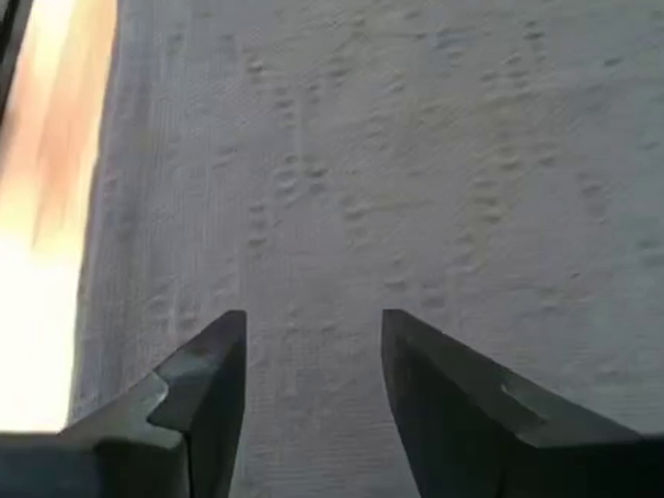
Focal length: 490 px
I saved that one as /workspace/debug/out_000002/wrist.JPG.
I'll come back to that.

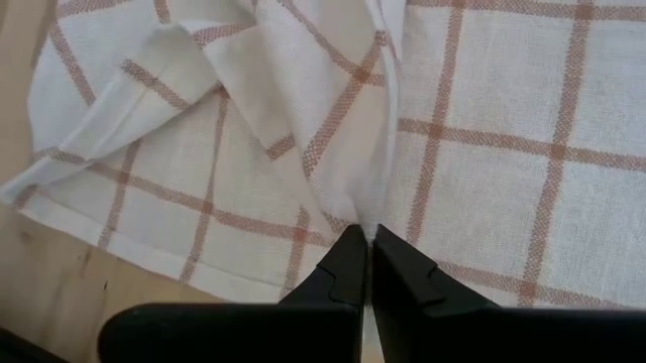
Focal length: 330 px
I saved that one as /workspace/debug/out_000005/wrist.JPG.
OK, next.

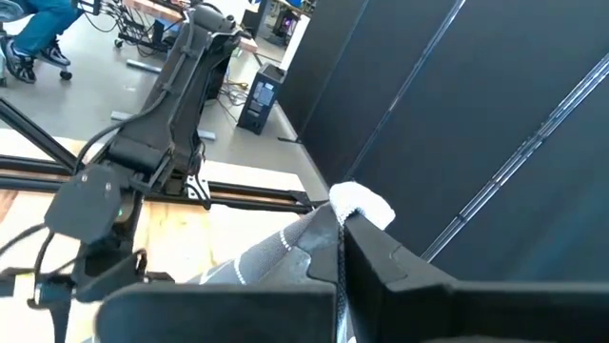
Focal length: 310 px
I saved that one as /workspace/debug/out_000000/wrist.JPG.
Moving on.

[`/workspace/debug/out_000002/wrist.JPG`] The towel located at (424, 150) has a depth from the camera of 0.17 metres.
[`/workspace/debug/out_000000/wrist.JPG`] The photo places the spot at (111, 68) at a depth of 2.43 metres.
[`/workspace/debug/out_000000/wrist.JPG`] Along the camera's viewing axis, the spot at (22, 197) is 0.55 metres out.
